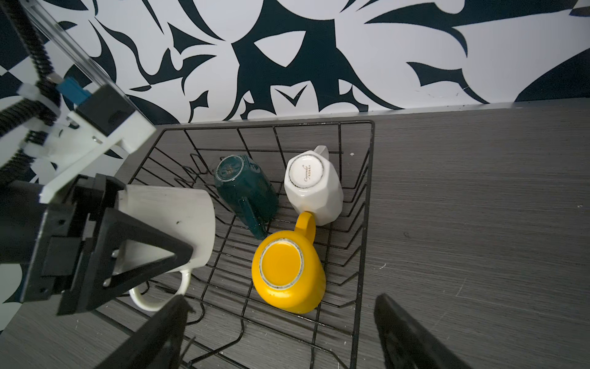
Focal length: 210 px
What is the remaining forward travel for the fingers to reach the yellow mug at 287,271, in millimetres? A rough figure will do. Digits only.
101

Which way must you shift to be aligned with the white mug at 312,181: left or right?
right

How far are the fingers' ends from the teal mug at 242,185, in millimetres? A rough figure will do. Digits only.
220

Is the yellow mug at 287,271 within 50 millimeters of the gripper's line of approach? Write 1 for yes and 0 for no.
0

How far should the end effector advance along its axis to be level with the white mug at 312,181, in millimetres? A rough figure will do. Digits only.
174

